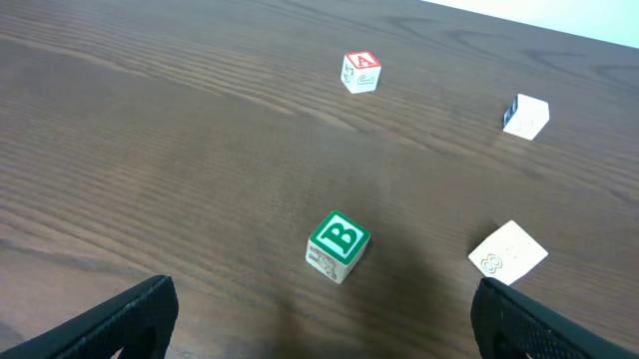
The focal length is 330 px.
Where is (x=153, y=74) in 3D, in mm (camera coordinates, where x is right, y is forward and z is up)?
(-175, 332, 109)

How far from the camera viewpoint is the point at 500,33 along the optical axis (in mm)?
479

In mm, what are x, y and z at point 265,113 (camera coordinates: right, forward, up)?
(-55, 313, 64)

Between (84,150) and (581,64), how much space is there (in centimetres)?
60.4

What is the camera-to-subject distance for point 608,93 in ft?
1.34

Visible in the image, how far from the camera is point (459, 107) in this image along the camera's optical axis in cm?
35.4

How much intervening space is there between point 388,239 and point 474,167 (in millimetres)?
122

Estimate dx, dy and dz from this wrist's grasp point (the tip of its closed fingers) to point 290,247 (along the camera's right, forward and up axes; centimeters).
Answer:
(-2.2, 13.4, -1.4)

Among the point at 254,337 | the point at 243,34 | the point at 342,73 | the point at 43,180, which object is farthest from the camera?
the point at 243,34

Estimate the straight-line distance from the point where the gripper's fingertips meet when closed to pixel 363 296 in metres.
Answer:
0.13

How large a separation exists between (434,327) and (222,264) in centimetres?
14.4

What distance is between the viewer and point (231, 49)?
37.6cm

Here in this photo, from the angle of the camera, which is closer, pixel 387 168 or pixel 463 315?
pixel 463 315

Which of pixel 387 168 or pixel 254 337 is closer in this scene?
pixel 254 337

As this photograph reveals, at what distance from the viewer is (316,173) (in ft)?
0.90

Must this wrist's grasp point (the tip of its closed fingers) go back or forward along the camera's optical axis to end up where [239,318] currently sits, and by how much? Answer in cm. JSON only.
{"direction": "forward", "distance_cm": 10.1}

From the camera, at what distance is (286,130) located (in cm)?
30.1

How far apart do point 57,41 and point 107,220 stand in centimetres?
25.8

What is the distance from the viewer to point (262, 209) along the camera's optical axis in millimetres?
246

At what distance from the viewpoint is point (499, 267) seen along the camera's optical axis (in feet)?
0.71

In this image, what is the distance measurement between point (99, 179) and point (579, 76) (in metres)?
0.56

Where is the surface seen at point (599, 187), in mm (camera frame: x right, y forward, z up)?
(259, 300, -8)

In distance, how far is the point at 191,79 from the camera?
0.33 meters

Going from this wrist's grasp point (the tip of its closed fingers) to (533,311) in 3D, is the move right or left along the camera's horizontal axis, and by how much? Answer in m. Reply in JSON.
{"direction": "right", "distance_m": 0.048}

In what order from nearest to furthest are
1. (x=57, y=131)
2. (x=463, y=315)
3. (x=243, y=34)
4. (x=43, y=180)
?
(x=463, y=315) < (x=43, y=180) < (x=57, y=131) < (x=243, y=34)

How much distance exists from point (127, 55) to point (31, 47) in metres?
0.10

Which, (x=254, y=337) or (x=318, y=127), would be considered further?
(x=318, y=127)
